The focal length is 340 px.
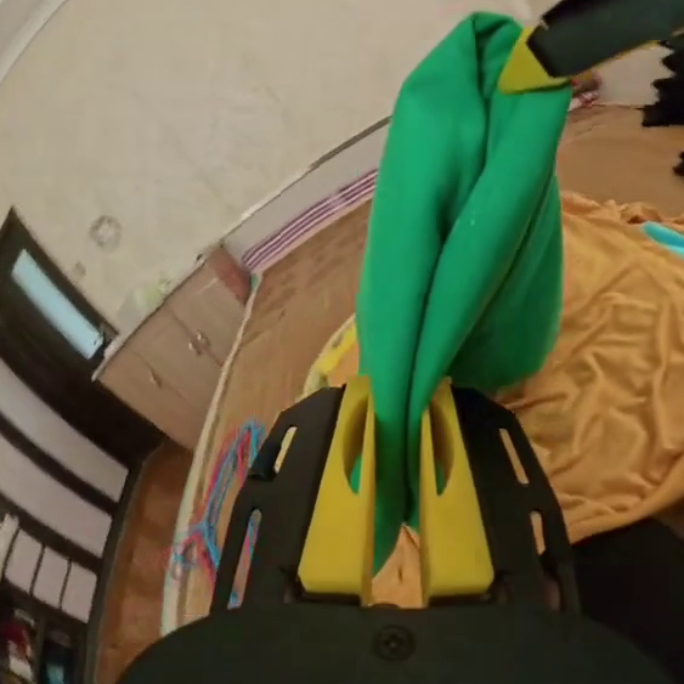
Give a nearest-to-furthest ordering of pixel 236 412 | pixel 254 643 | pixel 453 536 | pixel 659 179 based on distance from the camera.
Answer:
pixel 254 643
pixel 453 536
pixel 659 179
pixel 236 412

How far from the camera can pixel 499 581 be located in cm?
5.3

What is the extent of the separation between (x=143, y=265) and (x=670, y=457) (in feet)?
8.00

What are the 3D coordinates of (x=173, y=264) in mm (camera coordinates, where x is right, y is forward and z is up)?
(-1059, 2005, 491)

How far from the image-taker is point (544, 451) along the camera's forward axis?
0.27 meters

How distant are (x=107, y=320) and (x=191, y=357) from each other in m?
0.84

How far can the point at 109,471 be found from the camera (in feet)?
8.22

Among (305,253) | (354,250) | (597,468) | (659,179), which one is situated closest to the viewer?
(597,468)

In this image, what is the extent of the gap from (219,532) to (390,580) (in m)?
0.42

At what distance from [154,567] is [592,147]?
3123 millimetres

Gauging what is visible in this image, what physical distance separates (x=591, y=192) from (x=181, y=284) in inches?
69.79

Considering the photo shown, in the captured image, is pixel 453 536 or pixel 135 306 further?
pixel 135 306

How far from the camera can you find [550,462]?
26.0 centimetres

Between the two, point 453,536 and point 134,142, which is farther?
point 134,142

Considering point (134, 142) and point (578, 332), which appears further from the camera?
point (134, 142)

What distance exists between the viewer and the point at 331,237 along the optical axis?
1.67 m

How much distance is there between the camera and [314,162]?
1807mm

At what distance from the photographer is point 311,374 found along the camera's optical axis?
2.217ft

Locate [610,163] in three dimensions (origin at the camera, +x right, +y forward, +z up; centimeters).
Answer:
(71.4, 68.6, 52.9)

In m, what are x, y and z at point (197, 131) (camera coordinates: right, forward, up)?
(-0.848, 1.670, 1.176)

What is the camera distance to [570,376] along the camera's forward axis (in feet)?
1.03

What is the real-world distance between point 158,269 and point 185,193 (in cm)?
49.1

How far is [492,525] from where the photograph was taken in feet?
0.21
